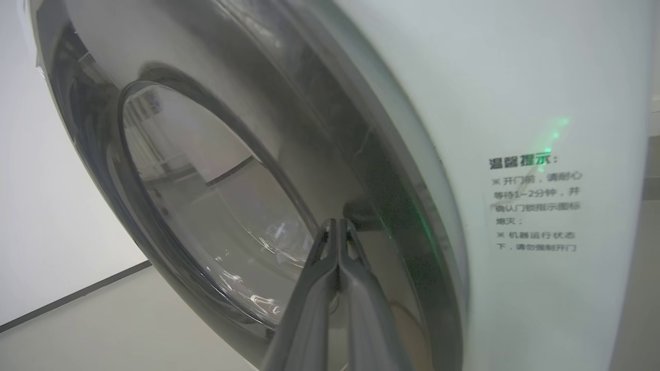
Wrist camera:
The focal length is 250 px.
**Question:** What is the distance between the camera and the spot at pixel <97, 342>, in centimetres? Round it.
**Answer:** 85 centimetres

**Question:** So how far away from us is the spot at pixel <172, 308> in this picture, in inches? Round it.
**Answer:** 35 inches

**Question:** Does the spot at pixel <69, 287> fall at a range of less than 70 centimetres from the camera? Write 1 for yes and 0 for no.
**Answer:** 0

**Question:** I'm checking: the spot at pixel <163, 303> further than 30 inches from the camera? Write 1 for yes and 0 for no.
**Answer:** 1

